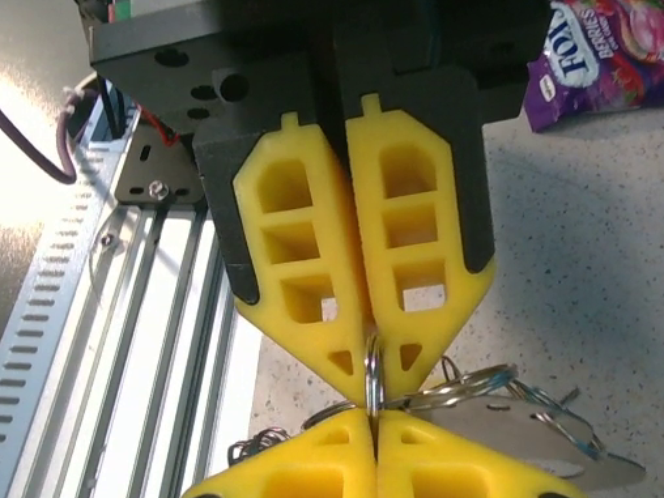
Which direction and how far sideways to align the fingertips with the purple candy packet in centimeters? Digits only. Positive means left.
-20.0
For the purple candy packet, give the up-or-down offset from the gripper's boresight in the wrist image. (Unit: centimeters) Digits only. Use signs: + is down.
-3.4
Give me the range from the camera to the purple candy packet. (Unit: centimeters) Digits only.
40.9
